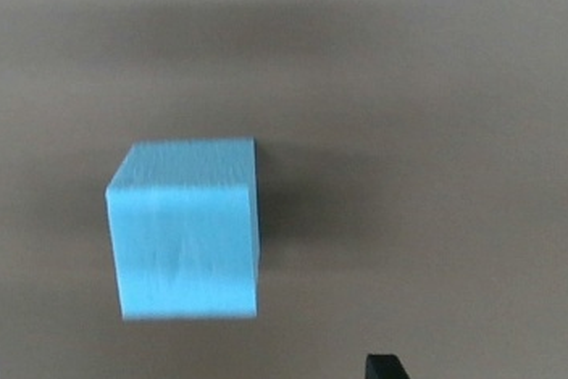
What does the blue block @ [183, 229] measure across? Give it in cm. Answer in JSON. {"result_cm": 6.3}
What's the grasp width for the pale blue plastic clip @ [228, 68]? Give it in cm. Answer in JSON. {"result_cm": null}
